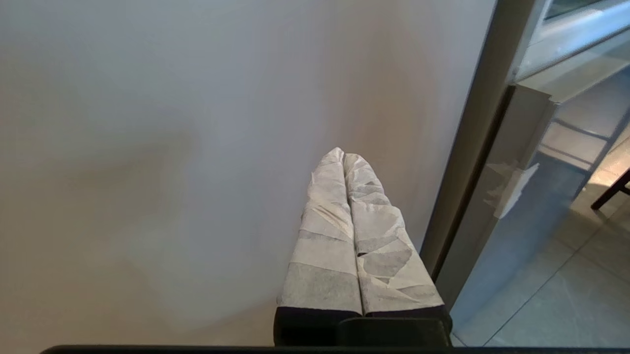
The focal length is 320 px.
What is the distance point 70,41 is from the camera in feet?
0.507

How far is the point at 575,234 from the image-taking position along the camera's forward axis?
1232 millimetres

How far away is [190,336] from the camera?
0.339 metres

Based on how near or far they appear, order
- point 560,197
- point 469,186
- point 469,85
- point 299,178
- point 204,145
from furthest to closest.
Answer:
point 560,197
point 469,186
point 469,85
point 299,178
point 204,145

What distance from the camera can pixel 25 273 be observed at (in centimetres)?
20.2

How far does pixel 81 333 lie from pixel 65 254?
8.6 cm

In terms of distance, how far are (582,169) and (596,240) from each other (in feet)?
2.369

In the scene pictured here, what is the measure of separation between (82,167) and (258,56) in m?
0.127

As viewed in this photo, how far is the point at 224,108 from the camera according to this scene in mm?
221

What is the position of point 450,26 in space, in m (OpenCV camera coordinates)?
(0.137, -0.154, 0.319)

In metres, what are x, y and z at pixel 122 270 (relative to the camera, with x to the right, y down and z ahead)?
(-0.145, 0.068, 0.244)

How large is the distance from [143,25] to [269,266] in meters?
0.260

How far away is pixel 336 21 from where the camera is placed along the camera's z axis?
0.235 metres

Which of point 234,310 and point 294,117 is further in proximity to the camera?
point 234,310

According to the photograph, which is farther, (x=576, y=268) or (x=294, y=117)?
(x=576, y=268)

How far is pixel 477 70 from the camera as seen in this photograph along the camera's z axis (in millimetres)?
421

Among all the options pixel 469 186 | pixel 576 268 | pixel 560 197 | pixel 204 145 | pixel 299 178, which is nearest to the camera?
pixel 204 145

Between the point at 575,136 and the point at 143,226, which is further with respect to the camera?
the point at 575,136

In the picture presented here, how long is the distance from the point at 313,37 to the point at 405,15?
96 millimetres

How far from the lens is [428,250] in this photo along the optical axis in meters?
0.658

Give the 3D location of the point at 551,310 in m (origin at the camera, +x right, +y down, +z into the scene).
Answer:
(0.755, 0.415, 1.010)

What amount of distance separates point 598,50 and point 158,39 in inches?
24.39

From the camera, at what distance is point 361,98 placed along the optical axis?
0.971ft
